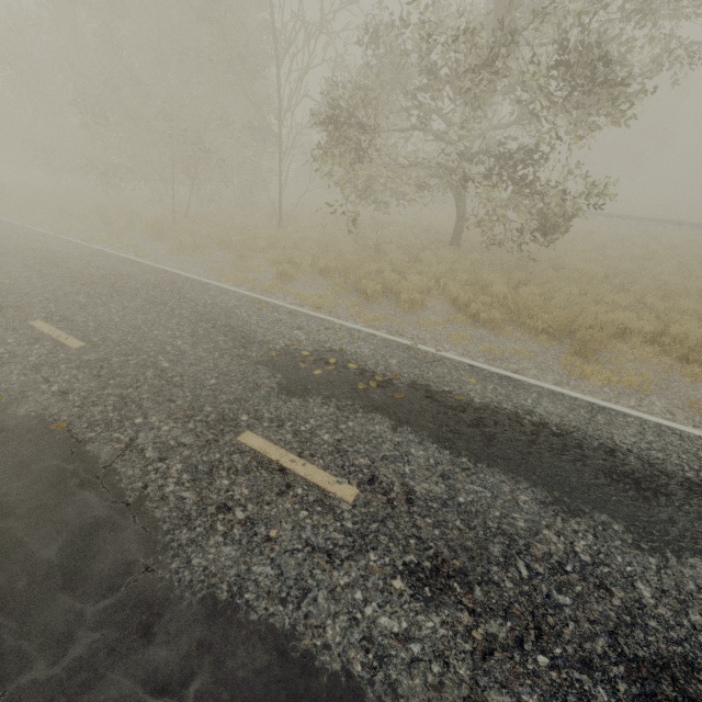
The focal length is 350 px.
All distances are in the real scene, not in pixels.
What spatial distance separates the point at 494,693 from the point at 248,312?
6.58 m

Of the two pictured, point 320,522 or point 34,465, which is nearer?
point 320,522

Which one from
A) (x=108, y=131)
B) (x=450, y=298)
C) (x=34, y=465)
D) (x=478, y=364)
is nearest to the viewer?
(x=34, y=465)

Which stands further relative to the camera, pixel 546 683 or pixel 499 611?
pixel 499 611

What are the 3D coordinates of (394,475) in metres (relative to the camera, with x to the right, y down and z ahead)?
(0.45, 1.29, 3.65)

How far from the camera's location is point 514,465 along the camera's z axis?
390 centimetres

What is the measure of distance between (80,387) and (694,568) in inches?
268

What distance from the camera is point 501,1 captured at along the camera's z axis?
10.8m

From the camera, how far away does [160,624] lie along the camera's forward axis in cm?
241

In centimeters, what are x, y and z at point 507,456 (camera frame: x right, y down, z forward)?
(179, 121, 401)

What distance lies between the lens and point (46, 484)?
331cm

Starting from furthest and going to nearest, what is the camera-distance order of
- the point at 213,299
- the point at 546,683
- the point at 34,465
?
the point at 213,299
the point at 34,465
the point at 546,683

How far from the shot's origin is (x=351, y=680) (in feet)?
7.23

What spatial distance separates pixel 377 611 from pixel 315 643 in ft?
1.57

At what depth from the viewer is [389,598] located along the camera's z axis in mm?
2625

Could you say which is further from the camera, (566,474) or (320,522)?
(566,474)

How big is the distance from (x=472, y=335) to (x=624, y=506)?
441 centimetres

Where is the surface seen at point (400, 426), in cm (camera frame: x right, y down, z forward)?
(62, 93, 435)

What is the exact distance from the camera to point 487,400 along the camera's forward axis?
502 centimetres

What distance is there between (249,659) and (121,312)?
253 inches

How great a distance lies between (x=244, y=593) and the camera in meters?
2.59

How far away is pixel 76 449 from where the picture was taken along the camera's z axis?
3.69 meters
